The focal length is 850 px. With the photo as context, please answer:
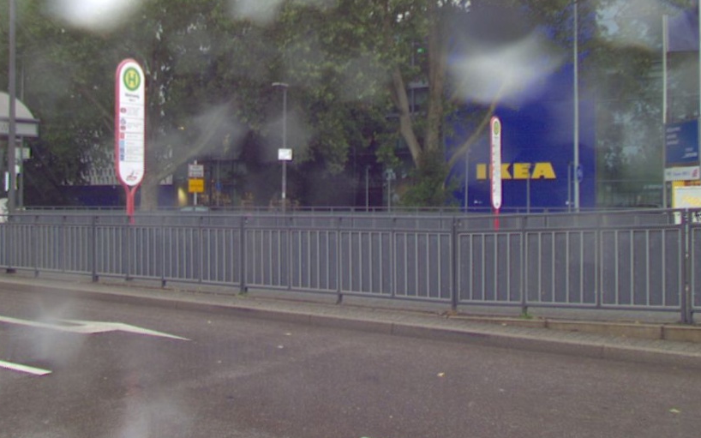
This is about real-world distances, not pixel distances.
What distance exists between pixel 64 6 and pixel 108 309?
108ft

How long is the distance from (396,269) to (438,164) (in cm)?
2751

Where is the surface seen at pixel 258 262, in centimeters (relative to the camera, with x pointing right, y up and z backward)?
(-112, -51, -1027)

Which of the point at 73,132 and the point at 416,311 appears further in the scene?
the point at 73,132

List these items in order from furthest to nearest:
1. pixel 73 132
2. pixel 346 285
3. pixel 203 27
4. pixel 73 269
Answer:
pixel 73 132
pixel 203 27
pixel 73 269
pixel 346 285

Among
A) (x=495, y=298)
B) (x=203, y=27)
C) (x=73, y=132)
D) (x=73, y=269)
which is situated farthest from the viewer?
(x=73, y=132)

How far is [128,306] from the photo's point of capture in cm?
1062

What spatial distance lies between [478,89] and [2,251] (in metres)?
28.3

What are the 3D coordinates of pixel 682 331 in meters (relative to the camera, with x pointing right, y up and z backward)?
(2.70, -0.89, -7.45)

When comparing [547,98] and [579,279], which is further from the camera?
[547,98]

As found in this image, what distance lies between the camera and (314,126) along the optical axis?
45.0 metres

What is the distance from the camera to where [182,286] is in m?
11.3

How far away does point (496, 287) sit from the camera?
8.58 meters

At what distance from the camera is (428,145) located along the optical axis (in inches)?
1445

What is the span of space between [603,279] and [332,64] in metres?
24.4

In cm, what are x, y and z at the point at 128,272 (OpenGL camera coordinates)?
(-306, -71, -1156)

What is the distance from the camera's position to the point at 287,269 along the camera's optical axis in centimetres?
996

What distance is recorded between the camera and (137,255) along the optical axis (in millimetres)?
11460

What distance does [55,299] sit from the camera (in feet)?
37.1

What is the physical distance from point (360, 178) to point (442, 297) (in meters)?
60.0

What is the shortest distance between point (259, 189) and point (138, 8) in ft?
78.7

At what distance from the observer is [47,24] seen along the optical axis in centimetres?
3876

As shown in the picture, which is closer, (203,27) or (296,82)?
(296,82)
